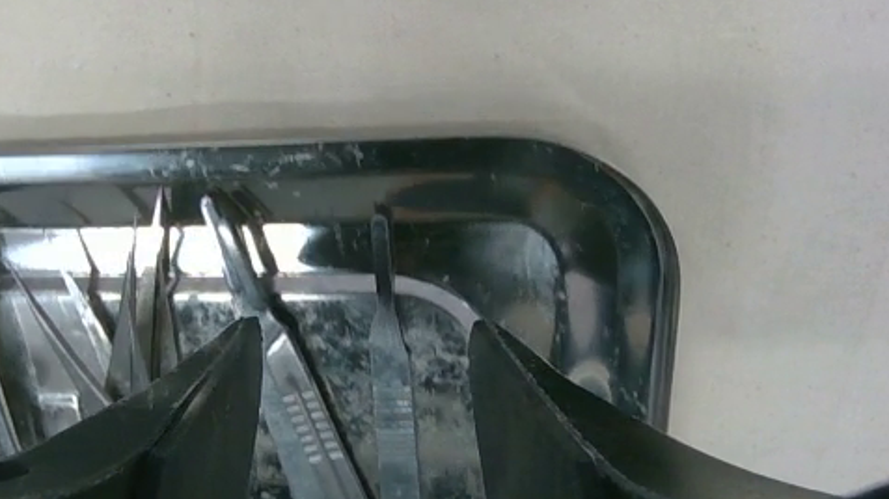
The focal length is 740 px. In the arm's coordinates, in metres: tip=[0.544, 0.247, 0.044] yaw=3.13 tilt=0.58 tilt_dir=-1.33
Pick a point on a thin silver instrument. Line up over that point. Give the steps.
Thin silver instrument: pixel (399, 473)
Spot straight below the gripper: (379, 298)
Offset right in the image ≈ 0.005 m
Offset up in the image ≈ -0.049 m
Image right, in the arm's axes = (cos(yaw), sin(yaw)) = (cos(3.13), sin(3.13)) = (-1.000, 0.012)
Image up, in the arm's axes = (-sin(yaw), cos(yaw)) = (-0.012, -1.000)
Move = offset right × image right + offset up × image up = 0.005 × (-1.000, 0.012) + (-0.049) × (-0.012, -1.000) = (-0.004, 0.049) m
Target = tip + move = (0.544, 0.247) + (-0.004, 0.049) = (0.540, 0.296) m
Length of the move = √((-0.004)² + 0.049²) = 0.049 m
Lined up before the move (within 0.02 m)? 0.049 ≥ 0.02, so no
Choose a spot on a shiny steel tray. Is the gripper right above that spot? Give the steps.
Shiny steel tray: pixel (524, 235)
Spot straight below the gripper: (379, 298)
Offset right in the image ≈ 0.032 m
Offset up in the image ≈ 0.016 m
Image right, in the arm's axes = (cos(yaw), sin(yaw)) = (cos(3.13), sin(3.13)) = (-1.000, 0.012)
Image up, in the arm's axes = (-sin(yaw), cos(yaw)) = (-0.012, -1.000)
Move = offset right × image right + offset up × image up = 0.032 × (-1.000, 0.012) + 0.016 × (-0.012, -1.000) = (-0.032, -0.016) m
Target = tip + move = (0.544, 0.247) + (-0.032, -0.016) = (0.512, 0.231) m
Length of the move = √((-0.032)² + (-0.016)²) = 0.036 m
Lined up (within 0.02 m)? 0.036 ≥ 0.02, so no
